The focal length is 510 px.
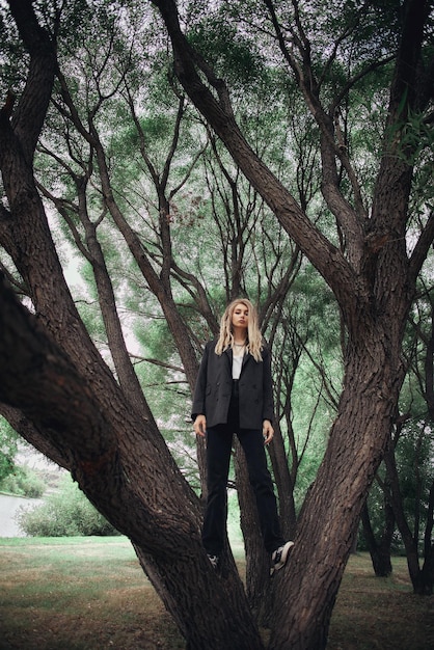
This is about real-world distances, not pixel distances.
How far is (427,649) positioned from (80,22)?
8393mm

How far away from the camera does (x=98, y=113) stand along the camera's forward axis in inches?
334

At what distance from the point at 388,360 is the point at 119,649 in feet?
11.0

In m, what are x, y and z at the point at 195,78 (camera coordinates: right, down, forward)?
(-0.18, -2.07, 4.25)

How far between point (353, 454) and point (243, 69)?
20.8ft

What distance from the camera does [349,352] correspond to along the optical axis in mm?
4176

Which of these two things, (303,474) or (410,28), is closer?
(410,28)

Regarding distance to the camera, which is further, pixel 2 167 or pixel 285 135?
pixel 285 135

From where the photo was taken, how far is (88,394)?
6.73 ft

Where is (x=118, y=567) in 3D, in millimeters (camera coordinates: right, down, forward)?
(-1895, 4683, 9758)

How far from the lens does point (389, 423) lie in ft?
12.9

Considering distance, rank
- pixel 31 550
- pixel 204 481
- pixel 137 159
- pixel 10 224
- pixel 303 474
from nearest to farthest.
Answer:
pixel 10 224 < pixel 204 481 < pixel 137 159 < pixel 31 550 < pixel 303 474

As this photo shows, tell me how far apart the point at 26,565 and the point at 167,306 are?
20.8ft

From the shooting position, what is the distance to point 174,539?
3.29 m

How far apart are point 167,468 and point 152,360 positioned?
5.52 m

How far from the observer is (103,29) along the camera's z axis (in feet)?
23.6

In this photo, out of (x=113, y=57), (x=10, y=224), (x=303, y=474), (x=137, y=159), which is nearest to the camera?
(x=10, y=224)

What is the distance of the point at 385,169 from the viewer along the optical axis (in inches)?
173

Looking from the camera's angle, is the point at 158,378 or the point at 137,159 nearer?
the point at 137,159

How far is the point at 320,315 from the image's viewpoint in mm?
11555

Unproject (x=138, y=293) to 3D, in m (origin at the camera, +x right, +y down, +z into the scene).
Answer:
(-1.85, -0.75, 11.92)

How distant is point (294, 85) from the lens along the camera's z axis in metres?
8.08

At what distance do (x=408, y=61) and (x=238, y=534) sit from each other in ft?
62.1
